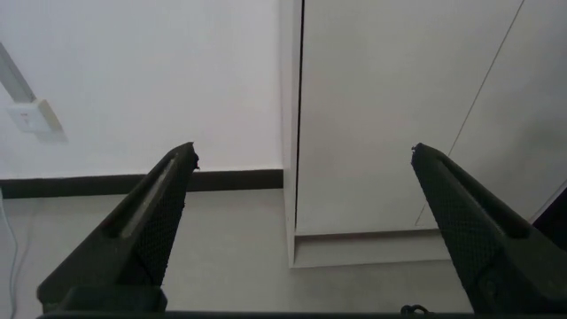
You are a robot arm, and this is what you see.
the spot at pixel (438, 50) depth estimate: 32.4cm
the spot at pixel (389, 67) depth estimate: 33.1cm
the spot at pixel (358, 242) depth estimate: 64.1cm
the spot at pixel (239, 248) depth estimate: 65.1cm
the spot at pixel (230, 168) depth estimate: 72.2cm
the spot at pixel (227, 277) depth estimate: 60.6cm
